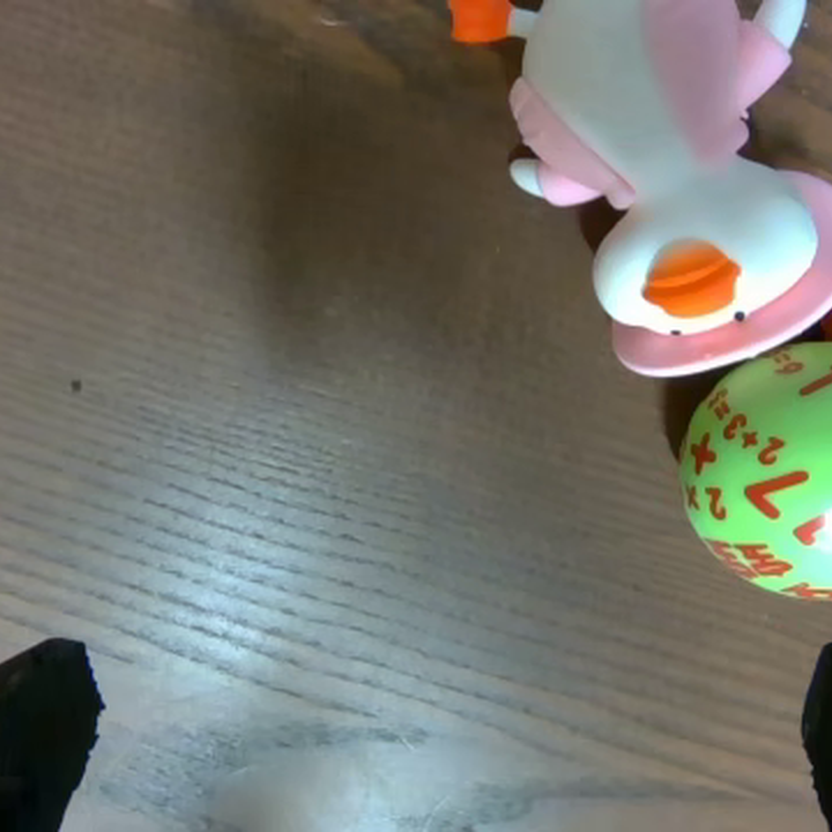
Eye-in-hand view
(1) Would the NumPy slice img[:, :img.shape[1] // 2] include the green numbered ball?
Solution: no
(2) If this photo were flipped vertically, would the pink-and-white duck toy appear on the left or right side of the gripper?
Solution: right
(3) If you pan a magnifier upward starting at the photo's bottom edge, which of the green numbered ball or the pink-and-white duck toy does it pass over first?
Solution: the green numbered ball
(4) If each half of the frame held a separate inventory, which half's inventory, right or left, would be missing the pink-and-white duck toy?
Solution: left
